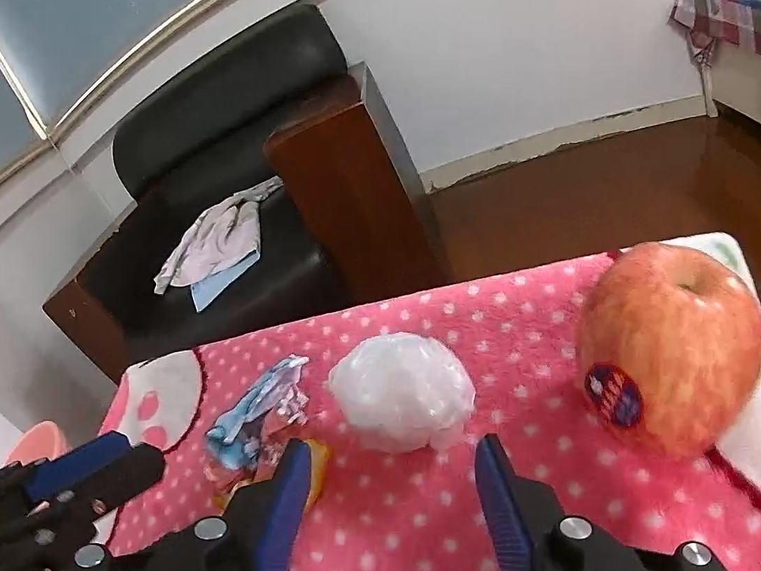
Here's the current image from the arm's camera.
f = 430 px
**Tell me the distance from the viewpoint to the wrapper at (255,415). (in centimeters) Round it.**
21cm

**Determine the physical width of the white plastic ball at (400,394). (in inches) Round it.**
2in

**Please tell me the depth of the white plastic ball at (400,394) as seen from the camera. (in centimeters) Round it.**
18cm

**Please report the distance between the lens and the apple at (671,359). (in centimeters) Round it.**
11cm

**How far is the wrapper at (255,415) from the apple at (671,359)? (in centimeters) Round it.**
19cm

